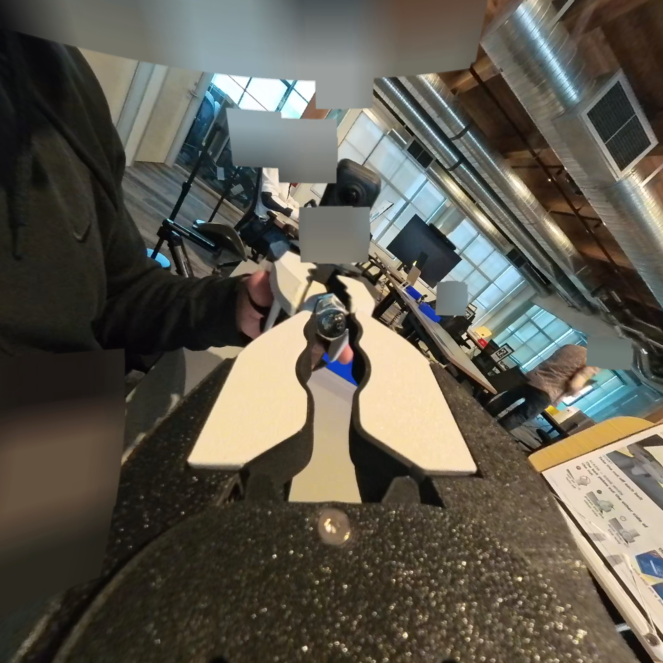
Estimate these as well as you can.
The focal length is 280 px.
Input: Need depth of point (x=377, y=558) from the camera.
[A] 4 cm
[B] 8 cm
Output: A
Input: Point (x=445, y=421) to point (x=377, y=558), how far?
[A] 4 cm
[B] 2 cm
[C] 8 cm
[D] 15 cm
Output: A
Input: How much depth separates point (x=445, y=421) from point (x=581, y=233)?
[A] 633 cm
[B] 439 cm
Output: B
Input: how far past point (x=154, y=170) is point (x=292, y=105), depth-wise
[A] 138 cm
[B] 66 cm
[C] 290 cm
Output: A
Input: which one is more distant point (x=502, y=46) or point (x=137, y=85)
[A] point (x=137, y=85)
[B] point (x=502, y=46)
Output: A
Input: Give the 3D distance separating point (x=137, y=85) and point (x=581, y=233).
[A] 1227 cm
[B] 2485 cm
[C] 606 cm
[D] 299 cm
Output: C
Input: What's the spatial distance between point (x=502, y=46) and point (x=154, y=170)?
[A] 189 cm
[B] 348 cm
[C] 642 cm
Output: B
